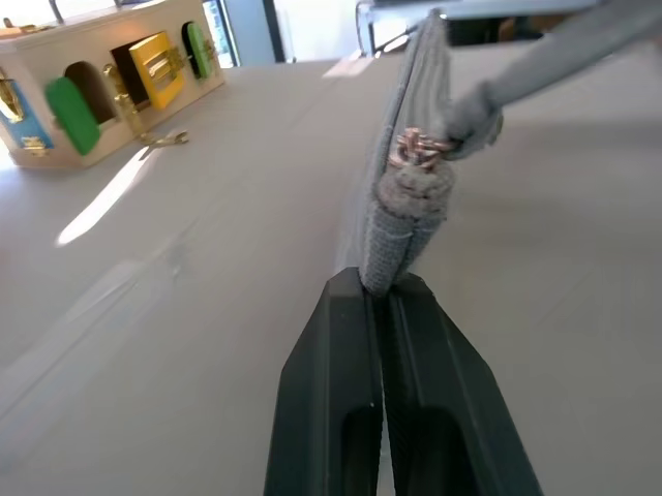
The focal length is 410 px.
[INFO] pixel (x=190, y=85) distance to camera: 568 mm
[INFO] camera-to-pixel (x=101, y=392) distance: 197 mm
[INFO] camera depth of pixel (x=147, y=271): 272 mm
